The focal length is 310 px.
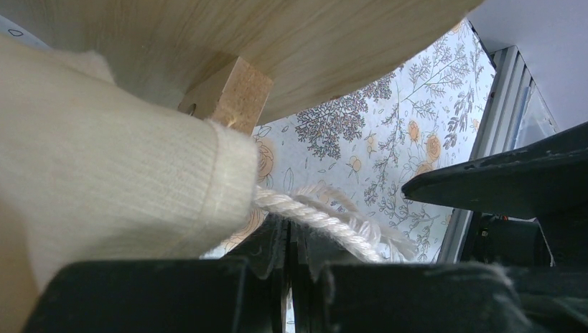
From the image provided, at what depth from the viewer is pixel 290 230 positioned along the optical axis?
102mm

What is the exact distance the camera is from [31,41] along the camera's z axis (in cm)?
15.1

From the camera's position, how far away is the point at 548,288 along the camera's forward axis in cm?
8.5

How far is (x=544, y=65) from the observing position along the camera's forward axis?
486mm

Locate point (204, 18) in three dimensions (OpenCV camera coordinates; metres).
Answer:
(-0.021, -0.036, 0.074)

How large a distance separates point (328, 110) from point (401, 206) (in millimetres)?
127

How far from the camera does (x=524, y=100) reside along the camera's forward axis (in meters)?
0.483

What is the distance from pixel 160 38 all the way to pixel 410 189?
0.100 meters

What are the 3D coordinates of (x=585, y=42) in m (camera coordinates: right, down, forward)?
(0.419, -0.178, 0.435)

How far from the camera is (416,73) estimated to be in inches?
13.08

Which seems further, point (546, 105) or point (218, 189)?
point (546, 105)

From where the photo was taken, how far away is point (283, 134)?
0.236 meters

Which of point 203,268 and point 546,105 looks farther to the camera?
point 546,105

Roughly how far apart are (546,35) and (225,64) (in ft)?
1.823

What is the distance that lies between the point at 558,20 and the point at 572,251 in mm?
456

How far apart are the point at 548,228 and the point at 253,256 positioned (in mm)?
142

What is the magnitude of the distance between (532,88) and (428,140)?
312 millimetres

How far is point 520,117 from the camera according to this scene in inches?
18.57

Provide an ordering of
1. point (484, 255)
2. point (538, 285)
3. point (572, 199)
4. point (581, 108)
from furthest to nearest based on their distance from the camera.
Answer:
point (581, 108), point (484, 255), point (572, 199), point (538, 285)

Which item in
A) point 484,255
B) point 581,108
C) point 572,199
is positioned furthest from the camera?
point 581,108

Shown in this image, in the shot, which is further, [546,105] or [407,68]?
[546,105]

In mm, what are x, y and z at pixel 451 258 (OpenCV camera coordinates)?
(182, 107, 351)

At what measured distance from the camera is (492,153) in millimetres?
420
